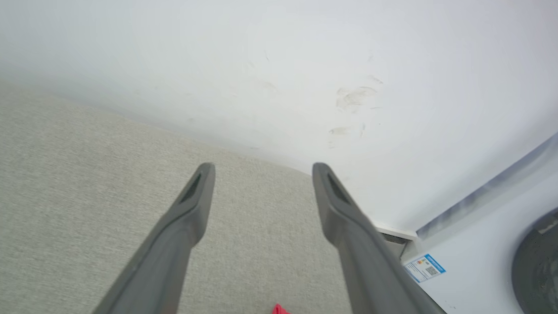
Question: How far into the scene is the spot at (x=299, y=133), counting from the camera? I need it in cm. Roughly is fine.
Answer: Looks like 63 cm.

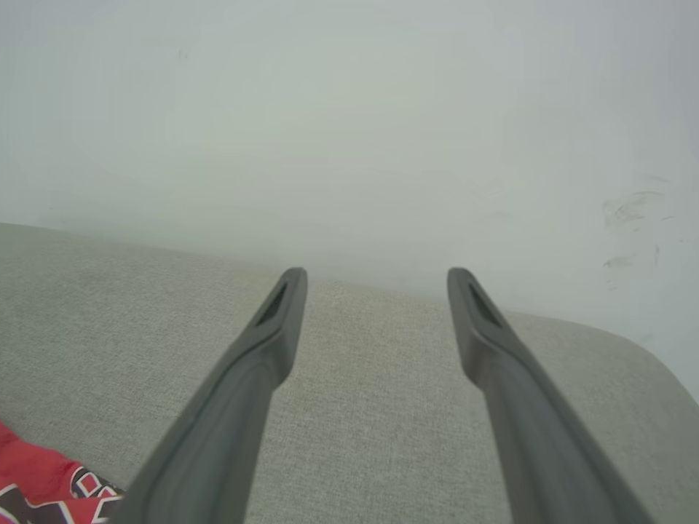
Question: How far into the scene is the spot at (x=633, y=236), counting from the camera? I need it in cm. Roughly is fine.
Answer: Looks like 54 cm.

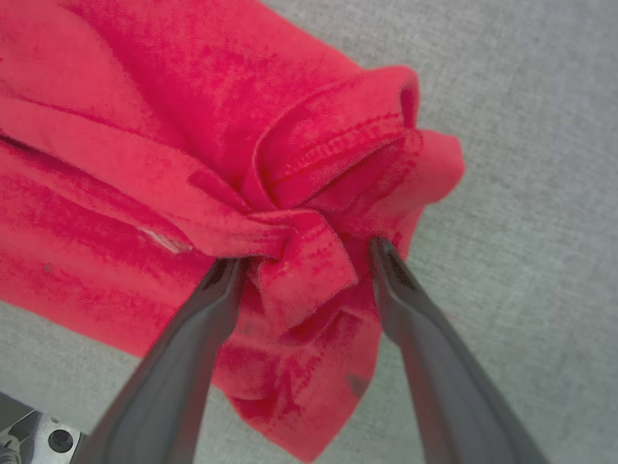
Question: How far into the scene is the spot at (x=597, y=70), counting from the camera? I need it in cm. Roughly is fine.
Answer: Looks like 11 cm.

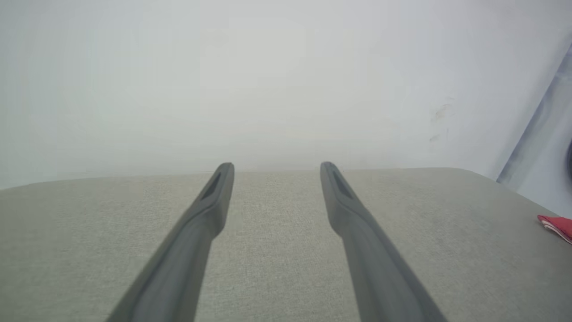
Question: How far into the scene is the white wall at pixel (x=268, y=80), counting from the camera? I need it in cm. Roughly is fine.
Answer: Looks like 57 cm.

